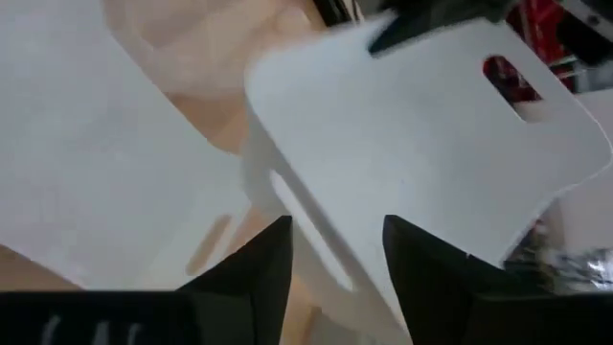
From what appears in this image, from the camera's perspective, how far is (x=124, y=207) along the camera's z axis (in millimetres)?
246

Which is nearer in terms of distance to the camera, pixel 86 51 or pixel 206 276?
pixel 206 276

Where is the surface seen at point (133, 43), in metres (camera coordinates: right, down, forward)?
(-0.153, -0.117, 0.274)

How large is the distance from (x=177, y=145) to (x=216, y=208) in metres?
0.073

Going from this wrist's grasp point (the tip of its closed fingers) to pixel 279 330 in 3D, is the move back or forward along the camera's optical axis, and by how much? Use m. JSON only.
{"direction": "back", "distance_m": 0.025}

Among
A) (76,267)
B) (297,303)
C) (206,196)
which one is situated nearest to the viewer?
(76,267)

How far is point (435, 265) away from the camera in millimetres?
71

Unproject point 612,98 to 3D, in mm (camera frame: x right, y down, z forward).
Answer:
(446, -111, 448)

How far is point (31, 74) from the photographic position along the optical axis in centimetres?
21.2

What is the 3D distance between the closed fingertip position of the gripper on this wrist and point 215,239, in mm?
228

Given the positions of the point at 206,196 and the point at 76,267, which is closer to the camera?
the point at 76,267

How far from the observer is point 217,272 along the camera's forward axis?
6.5 cm

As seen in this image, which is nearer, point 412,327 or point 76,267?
point 412,327

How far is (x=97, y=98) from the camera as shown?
0.243 m

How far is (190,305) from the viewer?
0.116 feet

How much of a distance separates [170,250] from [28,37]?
0.186 meters

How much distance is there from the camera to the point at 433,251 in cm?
7.6

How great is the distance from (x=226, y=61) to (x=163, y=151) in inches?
5.55

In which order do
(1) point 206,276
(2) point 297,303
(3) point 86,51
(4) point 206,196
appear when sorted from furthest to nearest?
(2) point 297,303 > (4) point 206,196 > (3) point 86,51 > (1) point 206,276

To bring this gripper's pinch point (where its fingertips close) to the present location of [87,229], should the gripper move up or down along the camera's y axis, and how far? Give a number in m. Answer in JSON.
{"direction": "down", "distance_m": 0.021}

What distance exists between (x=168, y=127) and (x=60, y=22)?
10.7 cm

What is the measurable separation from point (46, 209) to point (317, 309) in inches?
12.75

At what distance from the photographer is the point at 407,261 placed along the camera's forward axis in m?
0.085

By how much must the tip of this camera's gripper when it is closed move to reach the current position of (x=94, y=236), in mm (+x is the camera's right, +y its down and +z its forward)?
(-166, 27, 117)

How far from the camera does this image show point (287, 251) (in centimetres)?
9.0

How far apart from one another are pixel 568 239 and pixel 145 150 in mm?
562

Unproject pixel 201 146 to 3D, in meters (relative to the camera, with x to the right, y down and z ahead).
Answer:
(-0.105, -0.029, 0.313)
